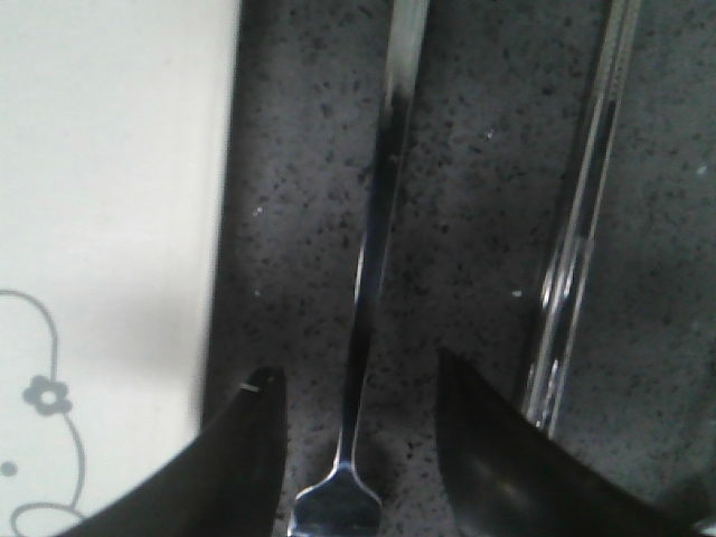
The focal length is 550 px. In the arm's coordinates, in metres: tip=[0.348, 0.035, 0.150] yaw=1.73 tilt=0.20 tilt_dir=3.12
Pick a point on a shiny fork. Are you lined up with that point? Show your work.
Shiny fork: at (374, 257)
Where the gripper would land: (362, 353)
Offset right in the image ≈ 0.004 m
Offset up in the image ≈ 0.027 m
Image right, in the arm's axes = (cos(yaw), sin(yaw)) = (cos(1.73), sin(1.73)) = (-0.159, 0.987)
Image up, in the arm's axes = (-sin(yaw), cos(yaw)) = (-0.987, -0.159)
Move = offset right · image right + offset up · image up = 0.004 · (-0.159, 0.987) + 0.027 · (-0.987, -0.159) = (-0.027, 0.000) m
New position = tip + move = (0.348, 0.035) + (-0.027, 0.000) = (0.321, 0.035) m
Distance to move = √((-0.027)² + 0.000²) = 0.027 m
Lined up (within 0.02 m)? 0.027 ≥ 0.02, so no
